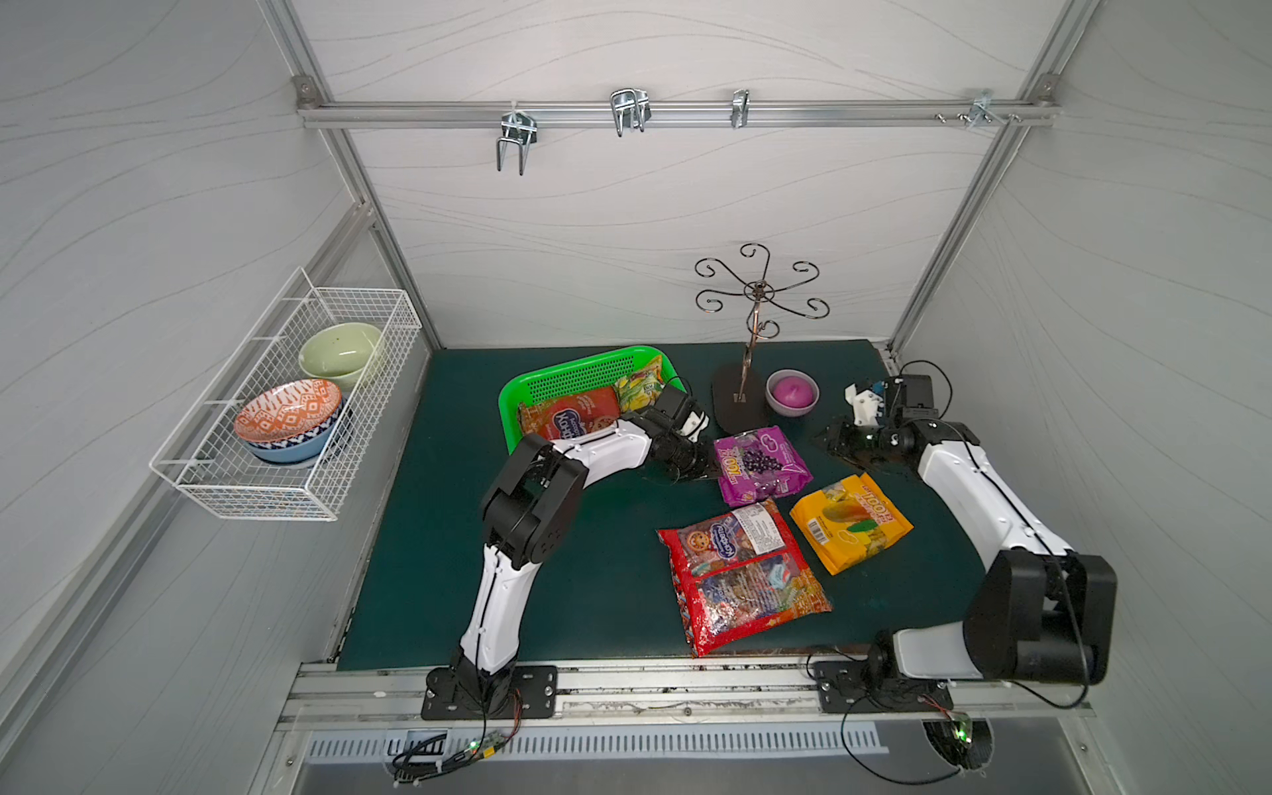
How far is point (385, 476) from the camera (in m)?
1.054
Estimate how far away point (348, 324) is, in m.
0.742
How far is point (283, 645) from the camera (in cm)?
73.3
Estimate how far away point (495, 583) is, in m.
0.584
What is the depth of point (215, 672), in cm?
62.6
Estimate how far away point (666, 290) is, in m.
1.163
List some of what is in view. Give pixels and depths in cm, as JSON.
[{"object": "red cookie bag", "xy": [552, 418], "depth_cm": 102.1}, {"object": "purple snack bag", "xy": [759, 466], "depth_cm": 95.8}, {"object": "large red candy bag", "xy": [738, 574], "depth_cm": 82.7}, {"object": "green plastic basket", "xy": [601, 372], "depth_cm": 110.8}, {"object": "black metal mug tree", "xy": [741, 393], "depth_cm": 109.9}, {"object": "blue bowl", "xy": [309, 444], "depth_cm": 58.3}]
